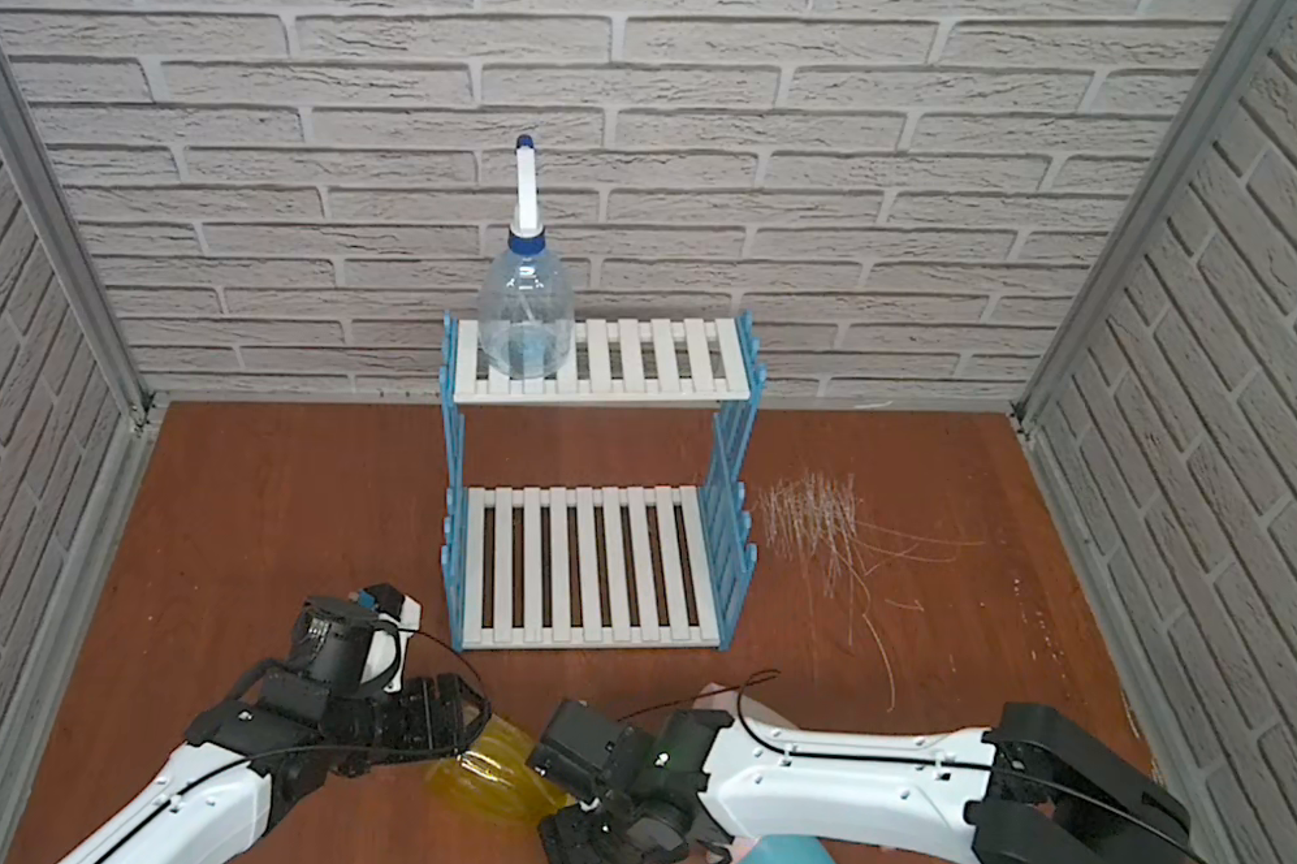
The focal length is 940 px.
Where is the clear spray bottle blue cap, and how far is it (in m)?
(526, 310), 0.888 m
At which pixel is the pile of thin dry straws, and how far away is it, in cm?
(820, 512), 112.3 cm
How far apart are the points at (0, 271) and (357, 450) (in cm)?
42.6
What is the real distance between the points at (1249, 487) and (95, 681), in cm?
116.0
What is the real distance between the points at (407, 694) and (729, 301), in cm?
65.4
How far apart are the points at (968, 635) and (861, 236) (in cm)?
46.2
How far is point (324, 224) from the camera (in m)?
1.066
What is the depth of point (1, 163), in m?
0.967
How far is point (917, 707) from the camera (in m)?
0.967
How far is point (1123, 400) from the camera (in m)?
1.096
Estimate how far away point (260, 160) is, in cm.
100.6
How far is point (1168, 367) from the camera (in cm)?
101.2
